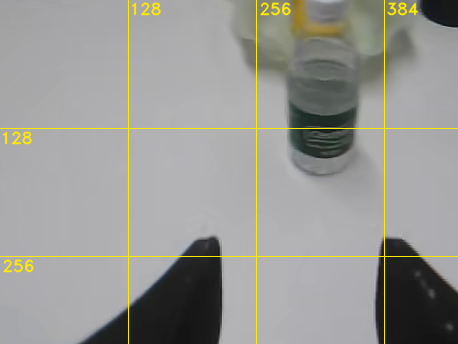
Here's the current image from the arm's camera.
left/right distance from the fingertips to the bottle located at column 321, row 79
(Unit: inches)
right: 0.8 inches
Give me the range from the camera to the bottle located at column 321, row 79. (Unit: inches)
14.6 inches
